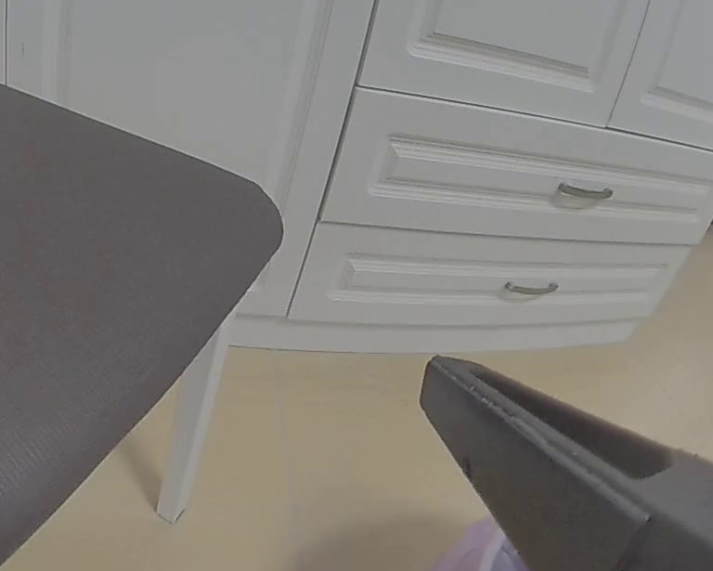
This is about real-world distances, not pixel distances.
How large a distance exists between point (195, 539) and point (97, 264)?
0.458 m

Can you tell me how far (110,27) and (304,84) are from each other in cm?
22.5

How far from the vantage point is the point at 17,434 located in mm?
130

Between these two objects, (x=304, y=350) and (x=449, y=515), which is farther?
(x=304, y=350)

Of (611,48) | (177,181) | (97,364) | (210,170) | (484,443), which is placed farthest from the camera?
(611,48)

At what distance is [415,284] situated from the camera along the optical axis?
76.1 centimetres

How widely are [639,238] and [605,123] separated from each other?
0.898ft

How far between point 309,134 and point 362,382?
423 mm

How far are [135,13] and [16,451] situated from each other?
0.442 metres

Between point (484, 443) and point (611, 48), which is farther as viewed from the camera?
point (611, 48)

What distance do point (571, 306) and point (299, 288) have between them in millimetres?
523

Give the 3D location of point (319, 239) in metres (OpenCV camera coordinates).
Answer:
(-0.048, -0.061, 0.654)

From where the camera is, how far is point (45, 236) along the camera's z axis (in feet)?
0.644

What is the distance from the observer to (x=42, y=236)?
7.69 inches

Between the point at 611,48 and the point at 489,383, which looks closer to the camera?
the point at 489,383

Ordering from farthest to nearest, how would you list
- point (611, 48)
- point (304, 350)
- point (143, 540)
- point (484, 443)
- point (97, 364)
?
point (304, 350), point (611, 48), point (143, 540), point (97, 364), point (484, 443)

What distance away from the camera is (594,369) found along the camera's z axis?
3.272 feet

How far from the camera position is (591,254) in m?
0.839

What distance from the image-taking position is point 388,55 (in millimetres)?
509

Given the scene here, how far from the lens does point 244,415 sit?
27.08 inches

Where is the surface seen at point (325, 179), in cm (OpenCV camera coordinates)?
(-3.6, -12.9, 59.3)

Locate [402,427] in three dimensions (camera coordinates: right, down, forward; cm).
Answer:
(7.3, 21.3, 76.5)

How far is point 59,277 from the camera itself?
0.596 feet
